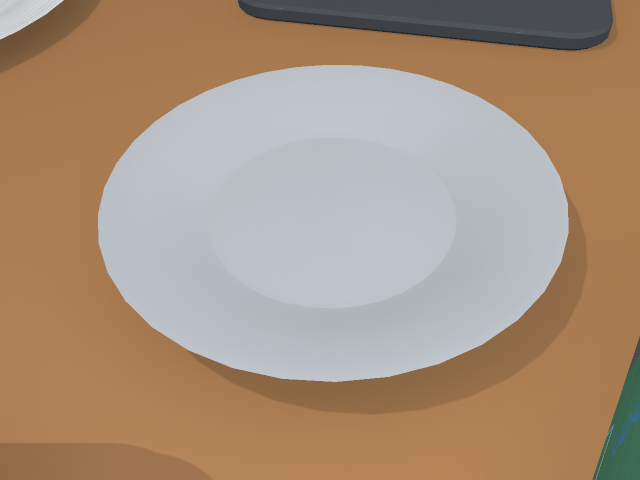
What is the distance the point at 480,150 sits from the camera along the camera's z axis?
0.840 feet

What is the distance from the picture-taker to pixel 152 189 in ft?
0.796

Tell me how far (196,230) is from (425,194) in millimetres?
92

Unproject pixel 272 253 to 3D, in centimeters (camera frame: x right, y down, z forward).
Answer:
(-1.8, 0.5, 23.0)

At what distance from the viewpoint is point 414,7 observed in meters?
0.354

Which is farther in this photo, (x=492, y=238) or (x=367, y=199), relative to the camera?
(x=367, y=199)

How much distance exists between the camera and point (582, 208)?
248 millimetres

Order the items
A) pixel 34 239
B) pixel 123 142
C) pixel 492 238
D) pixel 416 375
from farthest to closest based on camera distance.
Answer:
pixel 123 142 > pixel 34 239 > pixel 492 238 > pixel 416 375

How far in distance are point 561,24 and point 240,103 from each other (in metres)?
0.184

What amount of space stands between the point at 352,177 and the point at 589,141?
111mm

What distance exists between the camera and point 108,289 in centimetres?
22.5

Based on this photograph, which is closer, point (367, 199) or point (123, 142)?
point (367, 199)

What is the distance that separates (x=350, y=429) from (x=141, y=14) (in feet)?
0.988

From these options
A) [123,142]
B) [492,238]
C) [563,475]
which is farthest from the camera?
[123,142]

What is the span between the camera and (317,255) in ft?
0.749

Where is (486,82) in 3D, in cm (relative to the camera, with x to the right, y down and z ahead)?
(8.5, -8.0, 31.5)

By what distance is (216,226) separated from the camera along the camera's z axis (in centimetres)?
24.1

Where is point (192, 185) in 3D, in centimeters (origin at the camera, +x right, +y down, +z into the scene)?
(-5.2, -2.2, 25.2)

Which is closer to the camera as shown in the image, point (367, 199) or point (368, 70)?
point (367, 199)

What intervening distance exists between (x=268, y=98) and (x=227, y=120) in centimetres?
2.3

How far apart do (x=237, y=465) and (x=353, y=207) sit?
110 millimetres

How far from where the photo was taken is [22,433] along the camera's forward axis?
0.186 metres

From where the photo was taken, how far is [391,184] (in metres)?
0.255
